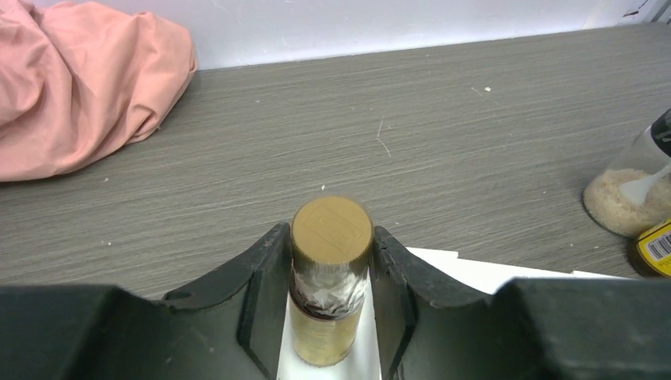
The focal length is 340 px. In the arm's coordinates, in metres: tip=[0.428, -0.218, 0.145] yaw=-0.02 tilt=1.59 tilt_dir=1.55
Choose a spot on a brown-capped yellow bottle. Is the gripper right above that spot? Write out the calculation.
Brown-capped yellow bottle: pixel (331, 226)
Where the gripper would land: (329, 233)
Error right in the picture ≈ 0.000 m
Error up in the picture ≈ -0.010 m, after correcting for the viewing angle (in raw pixels, the point is above the landing spot)
Picture right, in the arm's axes = (cos(yaw), sin(yaw)) = (cos(-0.02), sin(-0.02)) = (1.000, -0.020)
Picture up, in the arm's axes = (-sin(yaw), cos(yaw)) = (0.020, 1.000)
Move = error right × picture right + error up × picture up = 0.000 × (1.000, -0.020) + (-0.010) × (0.020, 1.000) = (0.000, -0.010) m
Target = tip + move = (0.428, -0.218) + (0.000, -0.010) = (0.428, -0.228) m
Length of the move = √(0.000² + (-0.010)²) = 0.010 m
Lined up (within 0.02 m)? 0.010 < 0.02, so yes
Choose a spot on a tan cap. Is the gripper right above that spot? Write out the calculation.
Tan cap: pixel (330, 269)
Where the gripper would land: (329, 233)
Error right in the picture ≈ 0.001 m
Error up in the picture ≈ -0.026 m
Picture right, in the arm's axes = (cos(yaw), sin(yaw)) = (cos(-0.02), sin(-0.02)) = (1.000, -0.020)
Picture up, in the arm's axes = (-sin(yaw), cos(yaw)) = (0.020, 1.000)
Move = error right × picture right + error up × picture up = 0.001 × (1.000, -0.020) + (-0.026) × (0.020, 1.000) = (0.000, -0.026) m
Target = tip + move = (0.428, -0.218) + (0.000, -0.026) = (0.428, -0.244) m
Length of the move = √(0.000² + (-0.026)²) = 0.026 m
Lined up (within 0.02 m)? 0.026 ≥ 0.02, so no
